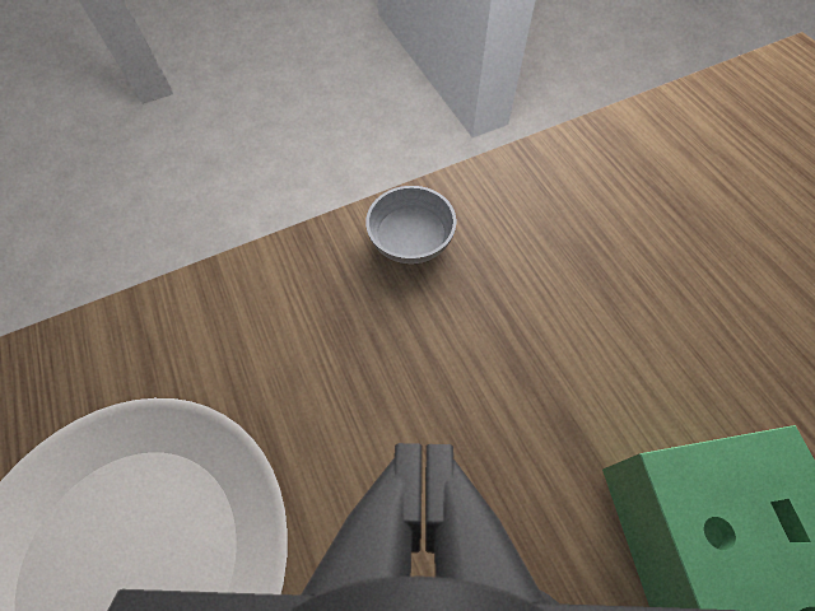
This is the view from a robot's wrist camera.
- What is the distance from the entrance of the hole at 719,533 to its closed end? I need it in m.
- 0.010 m
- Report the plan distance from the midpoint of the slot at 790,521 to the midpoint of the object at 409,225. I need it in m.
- 0.244 m
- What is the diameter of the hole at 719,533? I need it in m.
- 0.013 m
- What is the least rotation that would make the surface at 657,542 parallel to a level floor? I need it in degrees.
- 90 degrees
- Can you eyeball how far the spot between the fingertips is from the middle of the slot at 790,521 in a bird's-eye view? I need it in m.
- 0.157 m
